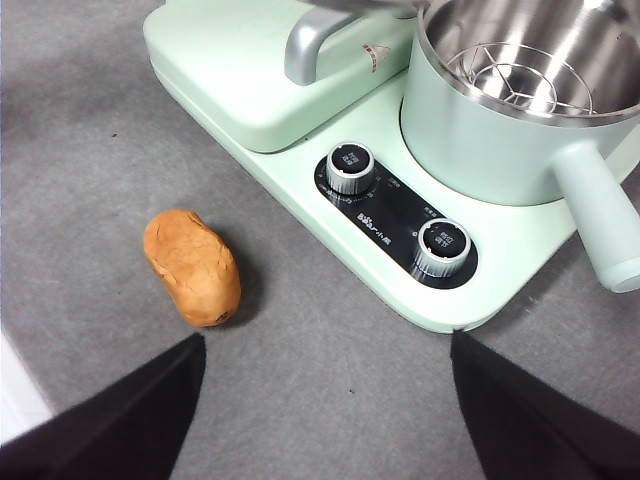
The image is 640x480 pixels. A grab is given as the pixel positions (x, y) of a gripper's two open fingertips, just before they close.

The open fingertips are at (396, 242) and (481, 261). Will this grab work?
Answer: Yes

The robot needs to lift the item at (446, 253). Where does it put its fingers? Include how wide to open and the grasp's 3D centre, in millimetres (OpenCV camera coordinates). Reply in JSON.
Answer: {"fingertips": [[400, 234], [479, 271]], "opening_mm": 55, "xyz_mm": [72, 9, 294]}

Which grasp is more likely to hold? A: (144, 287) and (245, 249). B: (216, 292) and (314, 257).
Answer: A

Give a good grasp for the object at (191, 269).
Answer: [[154, 299], [241, 248]]

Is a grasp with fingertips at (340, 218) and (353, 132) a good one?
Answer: Yes

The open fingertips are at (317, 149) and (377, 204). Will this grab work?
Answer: Yes

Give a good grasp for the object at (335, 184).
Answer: [[339, 214], [354, 136]]

